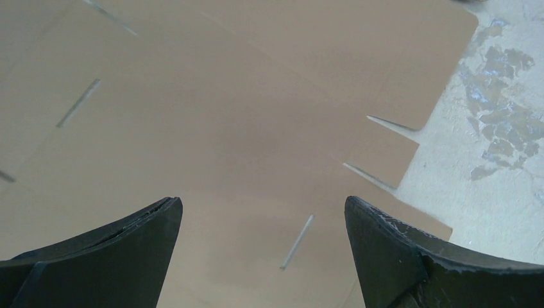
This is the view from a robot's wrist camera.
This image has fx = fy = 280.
- How far in front of the end effector tip, along its axis, is the cardboard near (221, 122)?
- About 0.135 meters.
- Which direction, left or right, aligns the end effector with the cardboard near (221, 122)?
- Going by the photo, left.
